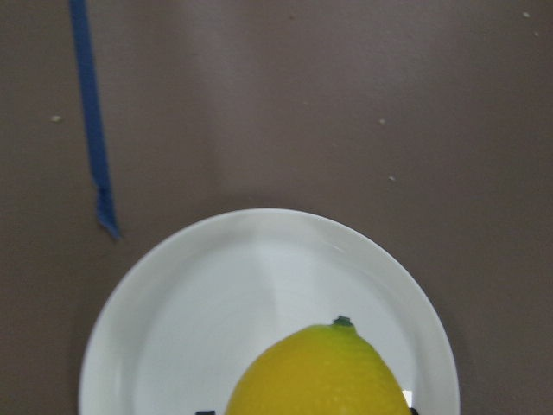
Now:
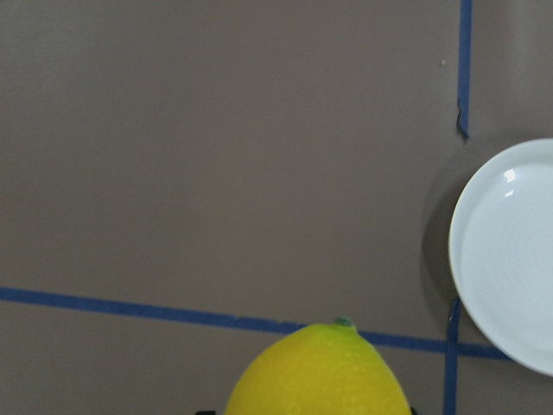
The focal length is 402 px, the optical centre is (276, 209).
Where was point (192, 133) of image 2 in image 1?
out of view
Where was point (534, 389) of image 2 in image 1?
out of view
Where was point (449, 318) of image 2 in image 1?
out of view
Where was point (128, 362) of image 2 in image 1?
out of view
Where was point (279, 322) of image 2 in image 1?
out of view
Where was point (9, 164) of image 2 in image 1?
out of view
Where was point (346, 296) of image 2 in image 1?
out of view
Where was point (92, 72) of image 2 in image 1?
out of view
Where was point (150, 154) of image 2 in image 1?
out of view
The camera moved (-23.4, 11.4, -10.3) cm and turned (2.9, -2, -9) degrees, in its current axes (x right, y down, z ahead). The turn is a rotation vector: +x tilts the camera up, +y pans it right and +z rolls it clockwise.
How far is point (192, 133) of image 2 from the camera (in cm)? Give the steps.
Same point in image 1: out of view, so can't triangulate
Depth by eye ≈ 33.0 cm
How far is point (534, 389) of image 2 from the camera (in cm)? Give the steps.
Same point in image 1: out of view, so can't triangulate
Depth by eye ≈ 30.9 cm
